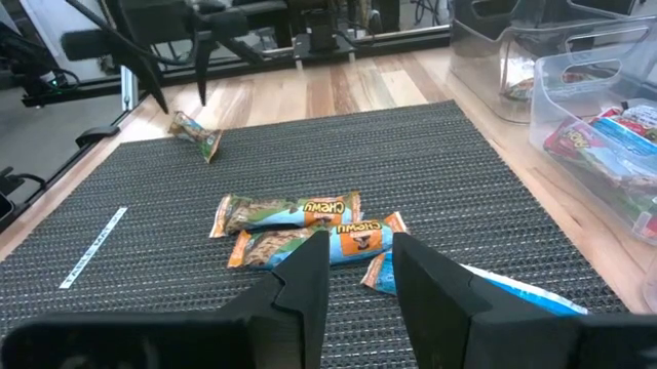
### the camera and the surface at (547,235) less than 40 centimeters apart?
yes

### Estimate the camera's range to the surface at (314,163). A rough figure will do.
I'd say 38 centimeters.

### How far does the surface at (634,283) lie from the point of view of this shot? A rough figure will do.
Looks like 21 centimeters.

